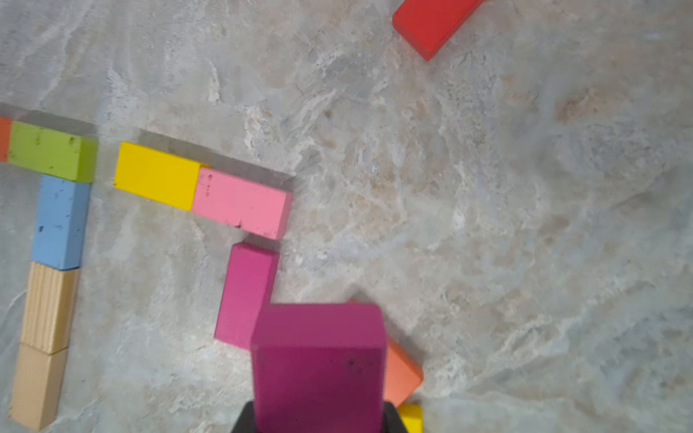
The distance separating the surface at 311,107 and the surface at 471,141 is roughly 10.3 centimetres.
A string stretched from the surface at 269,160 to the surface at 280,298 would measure 8.7 centimetres.
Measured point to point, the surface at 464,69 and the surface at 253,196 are 14.9 centimetres apart.
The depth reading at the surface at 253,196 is 21.9 centimetres.
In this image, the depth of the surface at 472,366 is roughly 22.1 centimetres.
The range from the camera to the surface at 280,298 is 23.4 centimetres.
